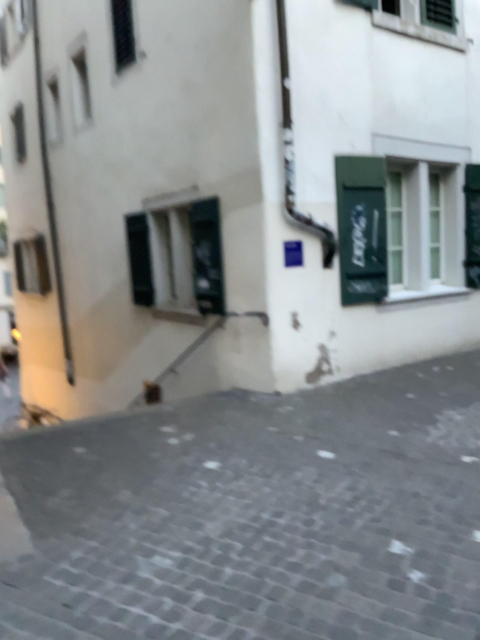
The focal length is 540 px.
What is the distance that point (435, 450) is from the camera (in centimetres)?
391

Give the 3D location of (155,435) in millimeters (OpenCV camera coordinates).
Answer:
(-708, 1030, 4527)

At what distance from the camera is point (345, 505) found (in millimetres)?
3064

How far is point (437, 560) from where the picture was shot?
2512 mm

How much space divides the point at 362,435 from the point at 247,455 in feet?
3.22

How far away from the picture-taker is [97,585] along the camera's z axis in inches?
93.4

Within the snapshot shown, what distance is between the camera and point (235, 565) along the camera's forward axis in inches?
97.9

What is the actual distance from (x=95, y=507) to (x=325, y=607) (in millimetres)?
1569

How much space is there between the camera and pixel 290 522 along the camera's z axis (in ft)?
9.43

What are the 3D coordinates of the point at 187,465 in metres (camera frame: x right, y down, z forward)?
(-0.36, 1.07, 3.77)

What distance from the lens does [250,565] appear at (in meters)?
2.48

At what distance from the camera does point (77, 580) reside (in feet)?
7.95

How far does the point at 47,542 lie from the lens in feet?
9.16

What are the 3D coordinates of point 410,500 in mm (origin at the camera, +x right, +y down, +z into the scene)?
(994, 1087, 3119)
